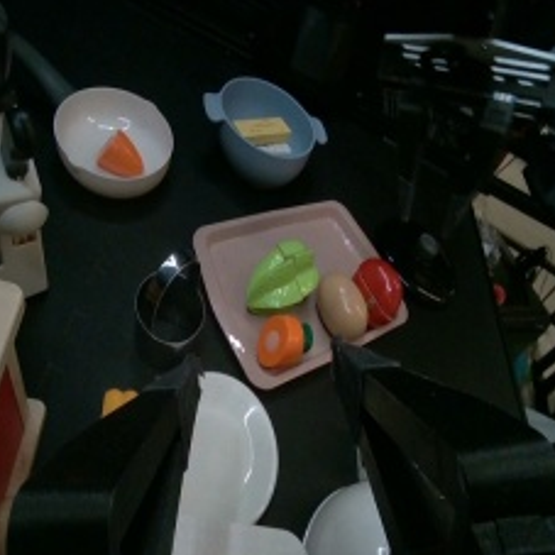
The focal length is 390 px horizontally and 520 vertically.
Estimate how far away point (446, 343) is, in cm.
48.4
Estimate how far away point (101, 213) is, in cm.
41.1
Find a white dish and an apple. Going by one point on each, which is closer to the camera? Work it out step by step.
White dish: at (235, 470), depth: about 31.5 cm
Apple: at (380, 289), depth: about 43.1 cm
Comparison: 31.5 < 43.1
Closer: white dish
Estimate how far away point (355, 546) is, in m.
0.254
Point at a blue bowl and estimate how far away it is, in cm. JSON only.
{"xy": [265, 167], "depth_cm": 47.5}
